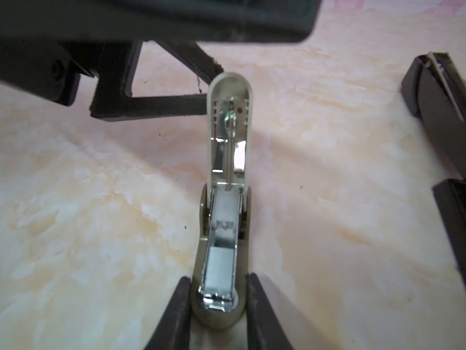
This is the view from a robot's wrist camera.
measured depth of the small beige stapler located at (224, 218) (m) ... 0.101
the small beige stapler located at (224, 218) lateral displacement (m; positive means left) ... -0.005
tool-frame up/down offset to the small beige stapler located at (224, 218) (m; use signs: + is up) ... 0.024
